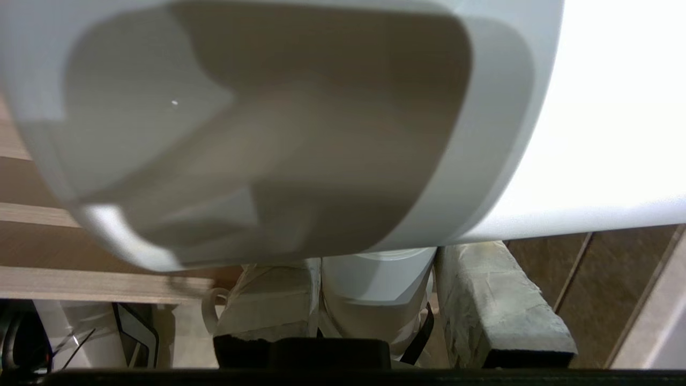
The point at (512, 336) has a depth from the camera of 7 cm.
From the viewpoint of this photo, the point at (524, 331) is 8 cm away.
